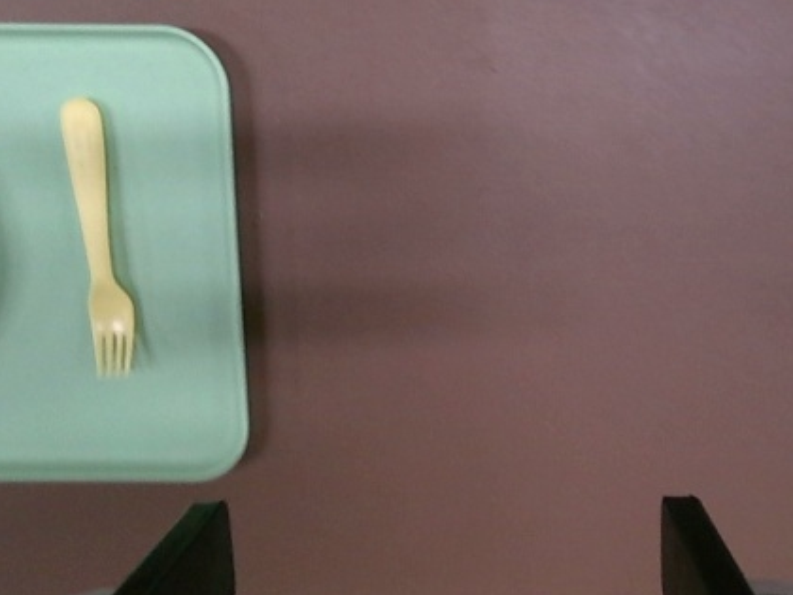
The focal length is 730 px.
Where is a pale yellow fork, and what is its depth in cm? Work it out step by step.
Position in the image: (110, 306)
Endpoints: (80, 98), (120, 374)
Size in the image = sqrt((120 - 80)**2 + (374 - 98)**2) = 279 px
Actual size ~ 16.2 cm
Depth = focal length * actual size / size in the image = 730 * 16.2 / 279 = 42.4 cm
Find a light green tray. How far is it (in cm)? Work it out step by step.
Position in the image: (2, 401)
Endpoints: (67, 27), (67, 478)
Size in the image = 478 - 27 = 451 px
Actual size ~ 27.0 cm
Depth = focal length * actual size / size in the image = 730 * 27.0 / 451 = 43.7 cm
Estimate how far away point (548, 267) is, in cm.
42.9
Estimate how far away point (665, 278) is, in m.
0.432
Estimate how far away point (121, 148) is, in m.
0.408
